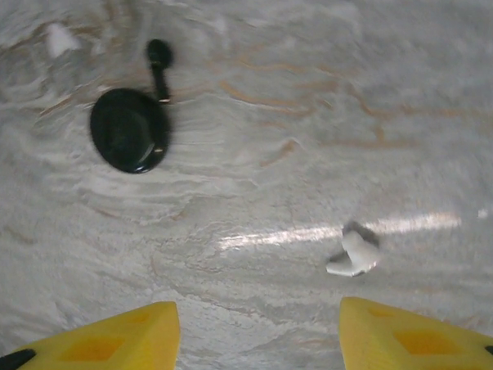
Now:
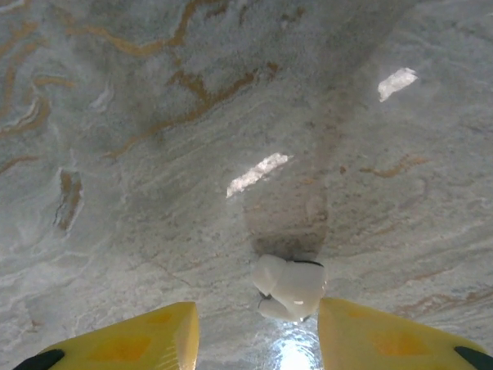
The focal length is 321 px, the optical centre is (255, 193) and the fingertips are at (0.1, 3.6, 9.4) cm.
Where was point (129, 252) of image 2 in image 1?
[282, 195]
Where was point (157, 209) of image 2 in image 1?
[318, 179]
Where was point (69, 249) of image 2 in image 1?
[253, 178]
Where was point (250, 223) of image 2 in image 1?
[358, 211]
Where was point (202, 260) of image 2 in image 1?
[316, 220]
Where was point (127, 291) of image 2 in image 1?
[258, 218]
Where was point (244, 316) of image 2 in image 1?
[309, 270]
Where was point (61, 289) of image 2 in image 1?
[222, 199]
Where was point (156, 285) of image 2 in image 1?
[278, 223]
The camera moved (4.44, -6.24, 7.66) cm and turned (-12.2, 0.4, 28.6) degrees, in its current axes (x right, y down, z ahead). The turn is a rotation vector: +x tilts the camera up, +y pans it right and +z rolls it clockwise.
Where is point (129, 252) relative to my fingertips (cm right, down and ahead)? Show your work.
Match in image 1: (282, 195)
Lens distortion: small
With the camera's turn undone = (282, 195) rotated by (12.2, -0.4, -28.6) degrees = (261, 115)
Disparity in y = 115 - 252 = -137 px
Pixels from centre = 115 - 193 = -78 px
Depth = (focal length * move down - pixels from centre * move ahead) / disparity = (321 * (-6.24) - (-78) * 7.66) / (-137) = (-2003.04 - (-597.48)) / (-137) = -1405.56 / (-137) = 10.3 cm
Right of the camera = (x - centre x) * depth / focal length = (129 - 255) * 10.3 / 321 = -4.0 cm
Down from the camera = (y - centre y) * depth / focal length = (252 - 193) * 10.3 / 321 = 1.9 cm
Offset = (right, down, depth) - fingertips = (-4.0, 1.9, 10.3) - (0.1, 3.6, 9.4) = (-4.1, -1.7, 0.9) cm
Would closing now pinch that exact spot? maybe
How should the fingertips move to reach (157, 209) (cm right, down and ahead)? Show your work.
Match in image 1: (318, 179)
Lens distortion: small
With the camera's turn undone = (318, 179) rotated by (12.2, -0.4, -28.6) degrees = (286, 82)
Disparity in x = 286 - 157 = 129 px
Pixels from centre = 286 - 255 = 31 px
Depth = (focal length * move right - pixels from centre * move ahead) / disparity = (321 * 4.44 - 31 * 7.66) / 129 = (1425.24 - 237.46) / 129 = 1187.78 / 129 = 9.2 cm
Right of the camera = (x - centre x) * depth / focal length = (157 - 255) * 9.2 / 321 = -2.8 cm
Down from the camera = (y - centre y) * depth / focal length = (209 - 193) * 9.2 / 321 = 0.5 cm
Offset = (right, down, depth) - fingertips = (-2.8, 0.5, 9.2) - (0.1, 3.6, 9.4) = (-2.9, -3.1, -0.2) cm
Would closing now pinch that exact spot? no
